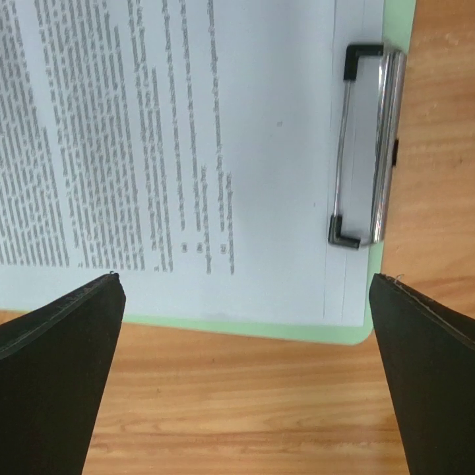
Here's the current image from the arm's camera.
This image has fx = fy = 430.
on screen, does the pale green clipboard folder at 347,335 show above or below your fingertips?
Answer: below
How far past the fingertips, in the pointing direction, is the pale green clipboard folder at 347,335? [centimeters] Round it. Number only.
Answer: 3
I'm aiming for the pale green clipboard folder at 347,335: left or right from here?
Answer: right
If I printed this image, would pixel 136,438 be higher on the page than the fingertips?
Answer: no
